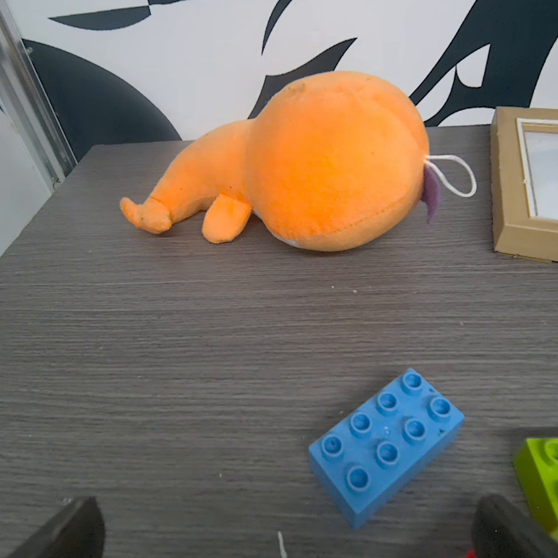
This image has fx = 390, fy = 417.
1. To grab the blue brick at (384, 442), should the gripper move toward the right or left side of the image?
right
2. Taking the gripper as zero, is the blue brick at (384, 442)'s sideways error toward the camera's right or left?
right
